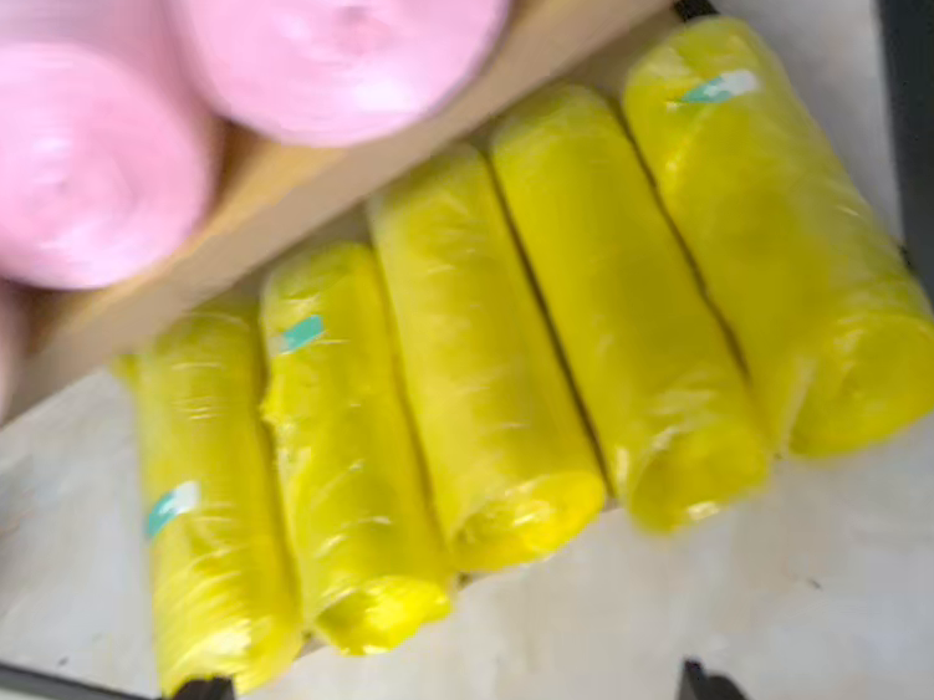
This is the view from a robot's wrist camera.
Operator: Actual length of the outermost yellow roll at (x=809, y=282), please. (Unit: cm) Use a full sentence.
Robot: The object referred to as the outermost yellow roll at (x=809, y=282) is roughly 13.2 centimeters long.
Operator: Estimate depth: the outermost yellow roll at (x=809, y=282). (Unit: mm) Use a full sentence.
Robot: The outermost yellow roll at (x=809, y=282) has a depth from the camera of 213 millimeters.
